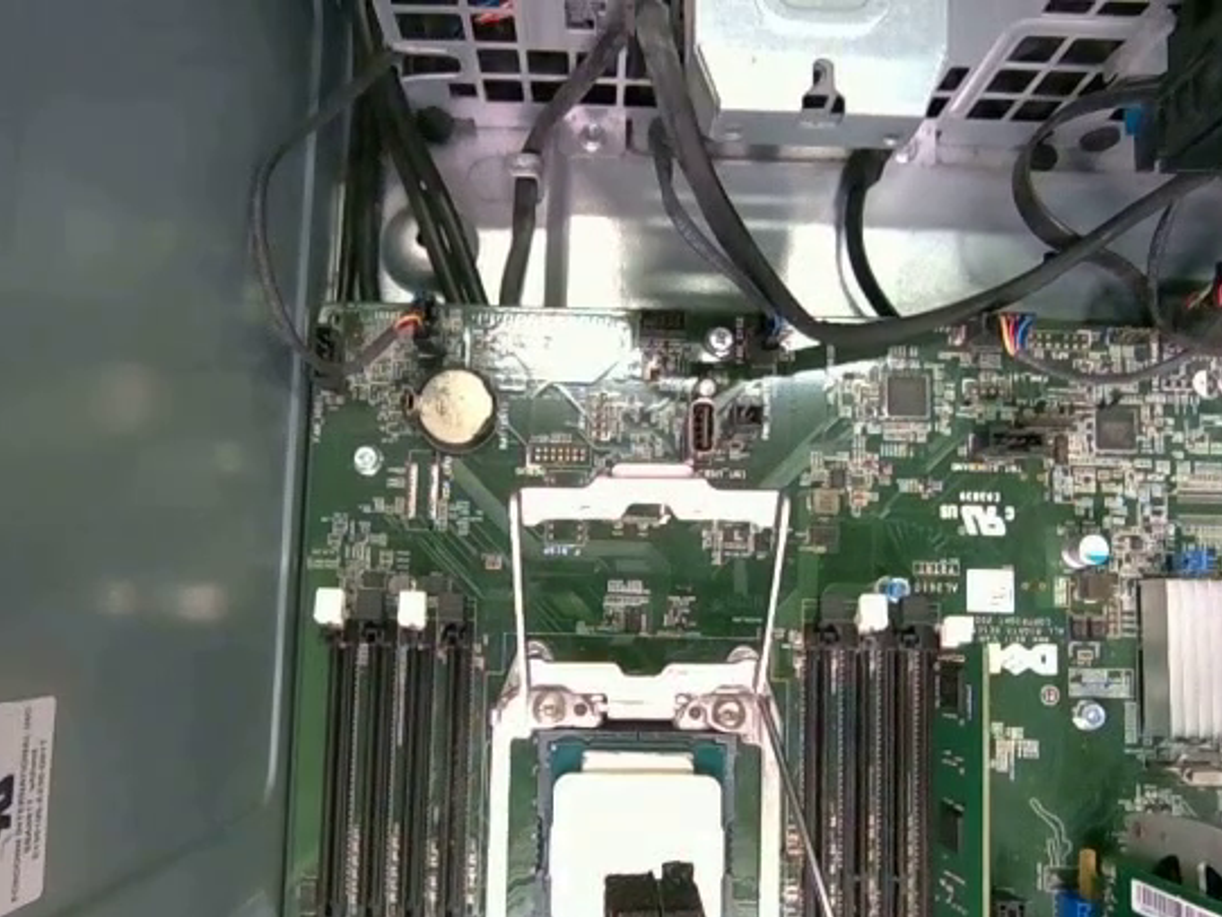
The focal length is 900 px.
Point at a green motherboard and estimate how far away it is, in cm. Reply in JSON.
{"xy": [574, 513], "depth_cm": 23.9}
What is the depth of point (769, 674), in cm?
23.8
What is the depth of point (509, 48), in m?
0.23
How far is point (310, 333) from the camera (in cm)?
24.1
